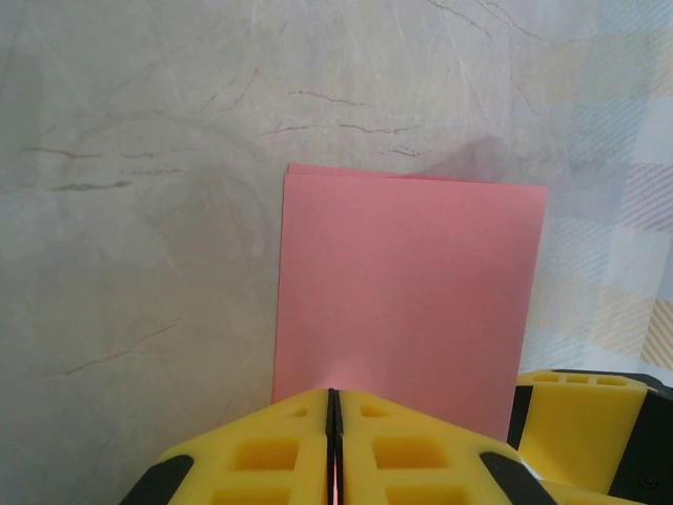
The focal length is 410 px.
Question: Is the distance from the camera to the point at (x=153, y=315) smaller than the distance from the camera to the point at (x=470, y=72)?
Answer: Yes.

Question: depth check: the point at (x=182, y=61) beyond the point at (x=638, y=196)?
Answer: No.

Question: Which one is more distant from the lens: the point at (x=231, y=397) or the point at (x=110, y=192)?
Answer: The point at (x=231, y=397).

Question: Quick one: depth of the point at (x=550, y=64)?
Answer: 153 mm.

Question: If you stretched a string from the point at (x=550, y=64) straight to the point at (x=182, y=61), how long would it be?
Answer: 144 mm.

